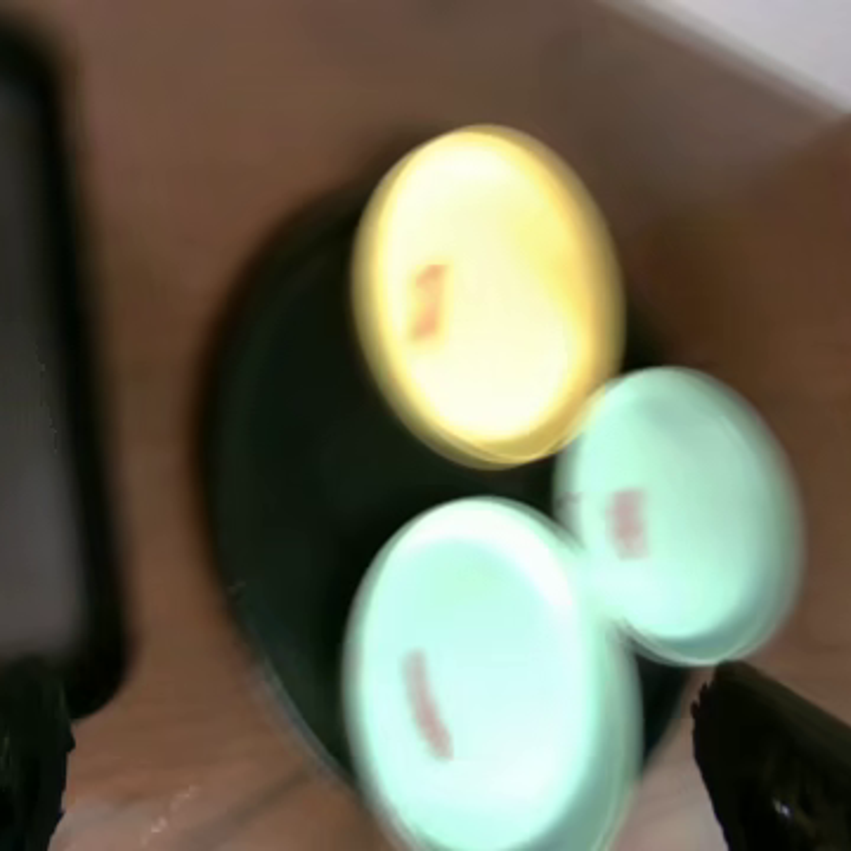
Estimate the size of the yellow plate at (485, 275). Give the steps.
Real span ≈ 18.8 cm
Edge pixels: (489, 128), (489, 464)
Span in the image = 464 - 128 = 336 px
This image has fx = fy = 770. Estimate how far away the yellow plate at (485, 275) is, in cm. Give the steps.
Depth = focal length × real span / span in the image = 770 × 18.8 / 336 = 43.1 cm
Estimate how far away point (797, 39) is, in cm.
77.0
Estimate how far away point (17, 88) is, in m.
0.326
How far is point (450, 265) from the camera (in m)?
0.434
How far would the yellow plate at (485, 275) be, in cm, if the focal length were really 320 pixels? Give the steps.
Depth = focal length × real span / span in the image = 320 × 18.8 / 336 = 17.9 cm
